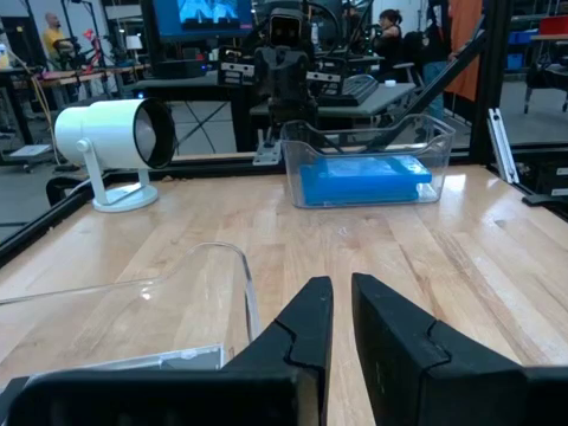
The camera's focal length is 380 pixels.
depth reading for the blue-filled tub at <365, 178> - 59cm
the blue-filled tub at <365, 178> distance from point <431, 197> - 12cm
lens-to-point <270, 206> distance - 63cm
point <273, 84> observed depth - 52cm
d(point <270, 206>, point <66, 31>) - 446cm
